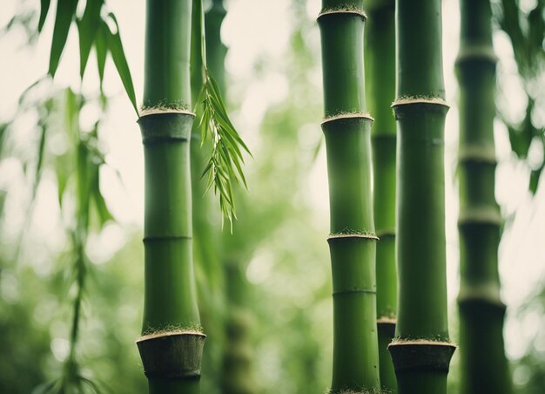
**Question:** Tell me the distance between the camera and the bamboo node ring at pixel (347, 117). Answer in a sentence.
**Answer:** Relative to the camera, the bamboo node ring at pixel (347, 117) sits at a depth of 5.1 feet.

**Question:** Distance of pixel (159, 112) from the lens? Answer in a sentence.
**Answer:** The depth of pixel (159, 112) is 5.1 feet.

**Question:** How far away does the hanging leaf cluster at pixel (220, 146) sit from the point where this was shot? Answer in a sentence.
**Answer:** In camera coordinates, the hanging leaf cluster at pixel (220, 146) has a depth of 5.2 feet.

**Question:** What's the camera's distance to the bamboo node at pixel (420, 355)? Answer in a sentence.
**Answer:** The camera sees the bamboo node at pixel (420, 355) at a depth of 4.9 feet.

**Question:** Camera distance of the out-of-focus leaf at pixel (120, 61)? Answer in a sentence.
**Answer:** In camera coordinates, the out-of-focus leaf at pixel (120, 61) has a depth of 5.4 feet.

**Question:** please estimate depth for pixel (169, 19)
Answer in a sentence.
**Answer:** In this image, the depth of pixel (169, 19) is roughly 5.1 feet.

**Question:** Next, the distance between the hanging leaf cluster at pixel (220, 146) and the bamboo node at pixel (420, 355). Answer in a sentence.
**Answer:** A straight line from the hanging leaf cluster at pixel (220, 146) to the bamboo node at pixel (420, 355) would be 1.3 feet long.

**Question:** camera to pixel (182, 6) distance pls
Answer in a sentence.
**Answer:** The depth of pixel (182, 6) is 5.1 feet.

